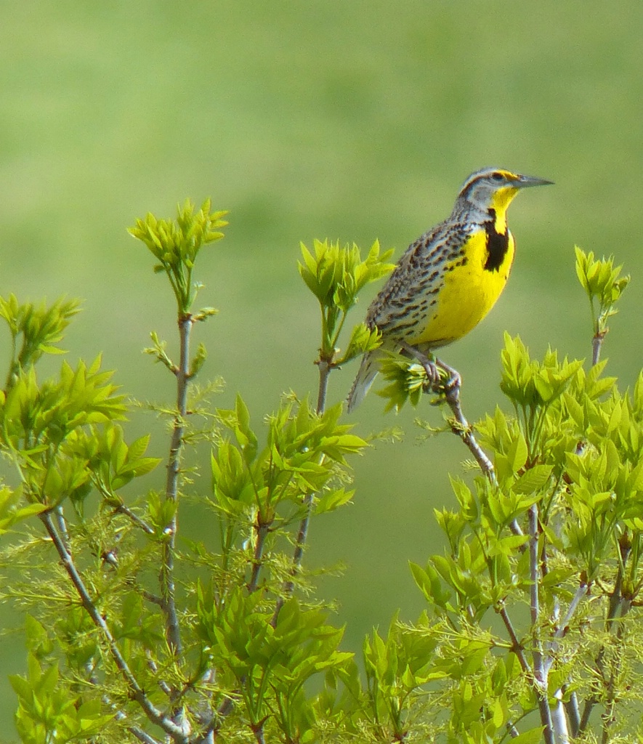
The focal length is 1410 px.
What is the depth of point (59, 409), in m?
0.885
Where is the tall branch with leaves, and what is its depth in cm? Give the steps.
Position in the image: (177, 270)
Opposite edges: (177, 660), (184, 203)
Apparent size = sqrt((184 - 177)**2 + (660 - 203)**2) = 457 px
True size ~ 31.6 cm
Depth = focal length * true size / apparent size = 1410 * 31.6 / 457 = 97.5 cm
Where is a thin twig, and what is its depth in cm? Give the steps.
Position in the image: (174, 486)
Opposite edges: (174, 655), (186, 313)
Apparent size = sqrt((186 - 174)**2 + (655 - 313)**2) = 342 px
True size ~ 23.1 cm
Depth = focal length * true size / apparent size = 1410 * 23.1 / 342 = 95.2 cm
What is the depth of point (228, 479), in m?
0.913
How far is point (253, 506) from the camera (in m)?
0.918
